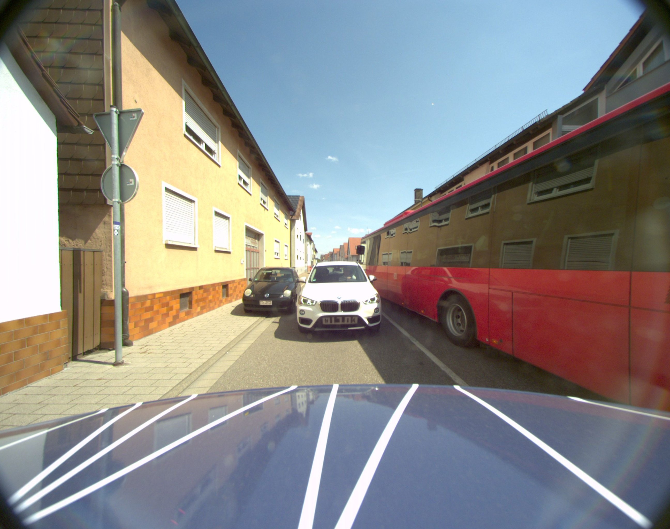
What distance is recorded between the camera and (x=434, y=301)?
16.2 feet

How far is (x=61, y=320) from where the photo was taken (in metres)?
3.45

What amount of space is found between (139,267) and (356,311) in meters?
4.43

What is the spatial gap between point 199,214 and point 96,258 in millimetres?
3262

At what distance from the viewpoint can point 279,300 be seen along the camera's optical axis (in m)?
6.81

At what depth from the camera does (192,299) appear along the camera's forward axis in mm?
6407

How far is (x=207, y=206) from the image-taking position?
294 inches

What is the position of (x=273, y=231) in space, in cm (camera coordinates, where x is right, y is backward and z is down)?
(-438, -1627, -247)

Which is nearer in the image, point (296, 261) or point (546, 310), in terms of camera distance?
point (546, 310)

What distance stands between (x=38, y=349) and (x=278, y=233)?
15670 mm

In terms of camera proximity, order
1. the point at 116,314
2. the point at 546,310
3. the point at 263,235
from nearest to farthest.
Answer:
the point at 546,310 < the point at 116,314 < the point at 263,235

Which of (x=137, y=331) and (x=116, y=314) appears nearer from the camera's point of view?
(x=116, y=314)

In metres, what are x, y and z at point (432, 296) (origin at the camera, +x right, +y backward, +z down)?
(2.04, -4.99, 0.62)

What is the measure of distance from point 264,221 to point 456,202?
1174 cm

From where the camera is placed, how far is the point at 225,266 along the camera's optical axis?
8580 mm

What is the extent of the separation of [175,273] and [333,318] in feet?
13.8

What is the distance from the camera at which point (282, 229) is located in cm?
1956

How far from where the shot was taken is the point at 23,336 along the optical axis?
2.87m

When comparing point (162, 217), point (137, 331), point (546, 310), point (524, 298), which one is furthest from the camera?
point (162, 217)

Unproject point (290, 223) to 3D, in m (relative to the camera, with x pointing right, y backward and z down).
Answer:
(-4.65, -24.11, -4.52)

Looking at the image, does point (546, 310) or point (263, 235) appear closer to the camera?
point (546, 310)

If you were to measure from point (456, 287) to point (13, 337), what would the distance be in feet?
20.1

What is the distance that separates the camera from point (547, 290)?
8.45 ft
